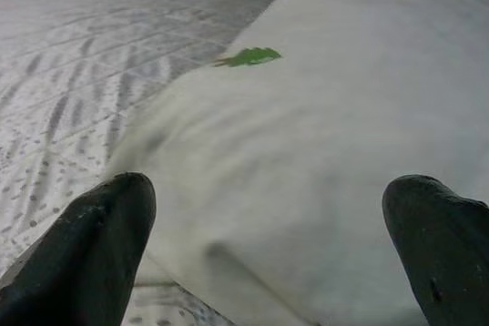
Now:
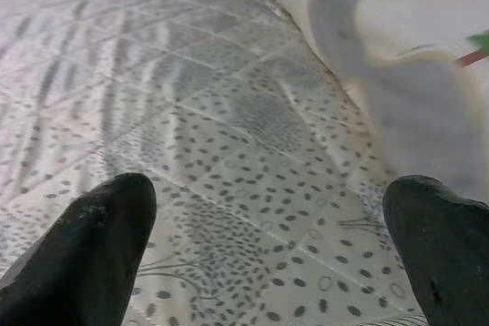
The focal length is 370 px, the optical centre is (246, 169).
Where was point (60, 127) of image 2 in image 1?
[67, 161]
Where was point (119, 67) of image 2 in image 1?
[123, 102]
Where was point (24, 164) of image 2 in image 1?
[33, 198]
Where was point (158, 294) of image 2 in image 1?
[159, 323]
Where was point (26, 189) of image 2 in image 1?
[35, 223]
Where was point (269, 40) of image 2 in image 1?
hidden
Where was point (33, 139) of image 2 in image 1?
[41, 174]
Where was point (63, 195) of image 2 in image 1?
hidden
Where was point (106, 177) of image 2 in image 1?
hidden
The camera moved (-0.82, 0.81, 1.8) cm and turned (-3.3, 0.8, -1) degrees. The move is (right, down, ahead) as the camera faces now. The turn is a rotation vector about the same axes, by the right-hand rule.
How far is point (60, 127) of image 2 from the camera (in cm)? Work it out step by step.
In image 1: (67, 161)
Lens distortion: small
Corrected for the turn = (67, 161) rotated by (3.3, -0.8, 1) degrees = (60, 136)
Disparity in y = 136 - 127 = 9 px, too small to triangulate
Depth ~ 36.8 cm
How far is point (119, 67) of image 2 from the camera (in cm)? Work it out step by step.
In image 1: (123, 102)
Lens distortion: small
Corrected for the turn = (123, 102) rotated by (3.3, -0.8, 1) degrees = (117, 77)
Disparity in y = 77 - 67 = 10 px
Pixels from centre = 77 - 169 = -92 px
Depth = (focal length * move down - pixels from centre * move ahead) / disparity = (370 * 0.81 - (-92) * 1.8) / 10 = (299.7 - (-165.6)) / 10 = 465.3 / 10 = 46.5 cm
